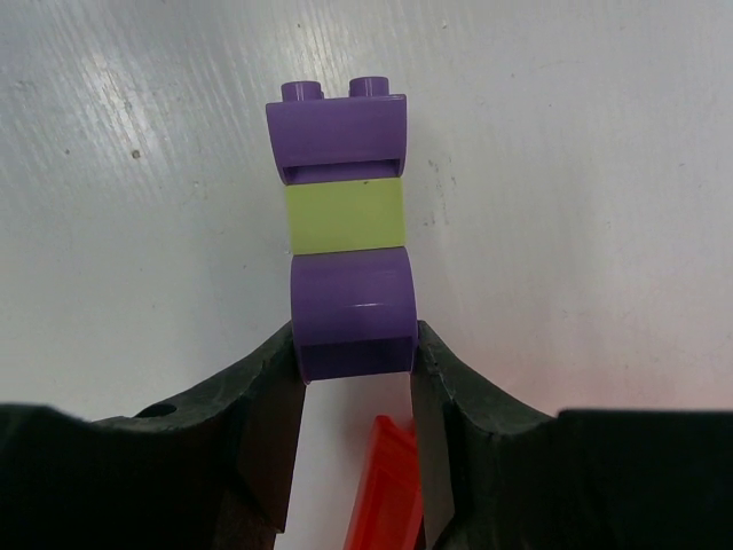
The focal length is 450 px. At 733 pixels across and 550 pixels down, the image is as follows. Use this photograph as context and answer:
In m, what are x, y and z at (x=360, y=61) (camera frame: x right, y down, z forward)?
(-0.005, -0.073, 0.156)

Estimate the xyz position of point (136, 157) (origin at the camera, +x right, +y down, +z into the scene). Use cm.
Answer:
(-8.2, -4.0, 15.4)

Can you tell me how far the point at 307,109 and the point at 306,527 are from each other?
0.598 feet

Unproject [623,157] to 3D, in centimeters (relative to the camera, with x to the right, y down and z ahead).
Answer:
(9.9, -4.6, 17.8)

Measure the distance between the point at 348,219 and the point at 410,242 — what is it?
0.188 ft

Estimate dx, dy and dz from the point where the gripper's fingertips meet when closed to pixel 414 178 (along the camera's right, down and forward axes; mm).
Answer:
(20, -54, 19)

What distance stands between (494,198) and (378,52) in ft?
0.225

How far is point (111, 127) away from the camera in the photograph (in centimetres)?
15.1

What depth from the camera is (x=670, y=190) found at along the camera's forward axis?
0.184 meters

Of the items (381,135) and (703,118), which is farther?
(703,118)

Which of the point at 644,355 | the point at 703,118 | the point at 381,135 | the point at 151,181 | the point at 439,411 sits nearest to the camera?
the point at 439,411

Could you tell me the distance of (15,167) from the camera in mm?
150

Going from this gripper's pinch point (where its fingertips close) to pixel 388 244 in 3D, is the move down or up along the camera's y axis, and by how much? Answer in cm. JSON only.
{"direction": "up", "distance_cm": 2.6}

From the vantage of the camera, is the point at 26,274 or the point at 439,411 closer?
the point at 439,411

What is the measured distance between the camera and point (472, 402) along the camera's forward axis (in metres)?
0.079

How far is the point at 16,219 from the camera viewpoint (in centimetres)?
15.4

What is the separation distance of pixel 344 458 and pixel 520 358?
0.088 m

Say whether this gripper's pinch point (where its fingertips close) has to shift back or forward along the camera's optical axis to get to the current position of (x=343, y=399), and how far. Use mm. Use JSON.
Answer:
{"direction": "forward", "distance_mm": 38}

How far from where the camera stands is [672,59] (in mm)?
171

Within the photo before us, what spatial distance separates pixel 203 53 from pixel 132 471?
14.2 centimetres

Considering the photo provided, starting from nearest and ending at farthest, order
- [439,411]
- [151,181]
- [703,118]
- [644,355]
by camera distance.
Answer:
[439,411]
[151,181]
[703,118]
[644,355]

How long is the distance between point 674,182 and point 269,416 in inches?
7.23

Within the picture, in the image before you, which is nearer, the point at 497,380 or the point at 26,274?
the point at 26,274

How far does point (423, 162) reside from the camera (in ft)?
0.550

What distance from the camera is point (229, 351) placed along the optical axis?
0.577 ft

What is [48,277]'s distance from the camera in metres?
0.160

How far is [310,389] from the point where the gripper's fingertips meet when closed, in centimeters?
5.0
